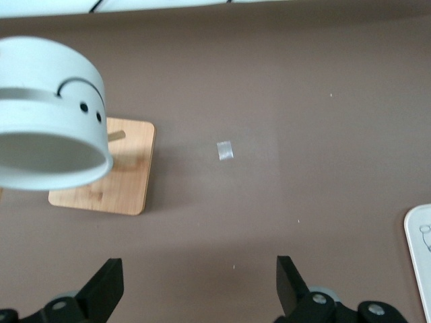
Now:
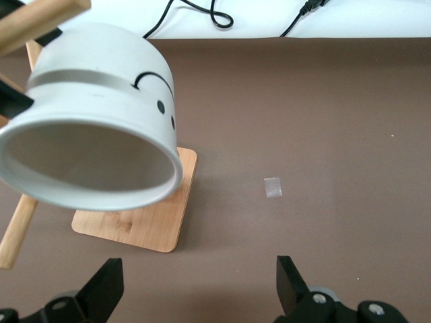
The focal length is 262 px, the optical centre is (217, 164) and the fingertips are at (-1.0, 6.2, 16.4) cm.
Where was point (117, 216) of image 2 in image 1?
[88, 188]
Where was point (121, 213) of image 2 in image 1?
[91, 185]
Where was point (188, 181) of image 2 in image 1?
[149, 151]
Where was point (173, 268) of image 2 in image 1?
[143, 228]
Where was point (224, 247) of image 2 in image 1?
[186, 206]
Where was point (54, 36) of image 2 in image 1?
out of view
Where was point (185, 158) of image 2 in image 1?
[144, 130]
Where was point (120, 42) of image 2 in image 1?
[41, 54]
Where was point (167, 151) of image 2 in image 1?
[92, 143]
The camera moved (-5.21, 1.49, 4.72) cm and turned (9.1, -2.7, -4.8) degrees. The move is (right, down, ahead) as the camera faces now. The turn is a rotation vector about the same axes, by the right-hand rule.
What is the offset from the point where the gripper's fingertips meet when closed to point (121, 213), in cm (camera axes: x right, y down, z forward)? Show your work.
In image 1: (91, 185)
Lens distortion: small
With the camera's turn undone = (91, 185) rotated by (-9.1, 2.7, 4.8) degrees = (100, 217)
Parallax in x = 100 - 121 = -21 px
Pixels from centre = 100 - 217 = -117 px
Depth = (focal length * move right - pixels from centre * move ahead) / parallax = (262 * (-5.21) - (-117) * 4.72) / (-21) = (-1365.02 - (-552.24)) / (-21) = -812.78 / (-21) = 38.7 cm
Right of the camera ≈ -14.3 cm
Down from the camera ≈ 7.3 cm
Offset = (right, down, depth) - fingertips = (-14.3, 7.3, 38.7) - (-1.0, 6.2, 16.4) = (-13.3, 1.1, 22.3) cm
Would closing now pinch that exact spot? no
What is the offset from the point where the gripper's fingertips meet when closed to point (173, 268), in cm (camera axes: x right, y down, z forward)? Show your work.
In image 1: (143, 228)
Lens distortion: small
With the camera's turn undone = (143, 228) rotated by (-9.1, 2.7, 4.8) degrees = (146, 267)
Parallax in x = 146 - 173 = -27 px
Pixels from centre = 146 - 217 = -71 px
Depth = (focal length * move right - pixels from centre * move ahead) / parallax = (262 * (-5.21) - (-71) * 4.72) / (-27) = (-1365.02 - (-335.12)) / (-27) = -1029.9 / (-27) = 38.1 cm
Right of the camera = (x - centre x) * depth / focal length = (173 - 217) * 38.1 / 262 = -6.4 cm
Down from the camera = (y - centre y) * depth / focal length = (268 - 164) * 38.1 / 262 = 15.1 cm
Offset = (right, down, depth) - fingertips = (-6.4, 15.1, 38.1) - (-1.0, 6.2, 16.4) = (-5.4, 8.9, 21.7) cm
Would closing now pinch that exact spot? no
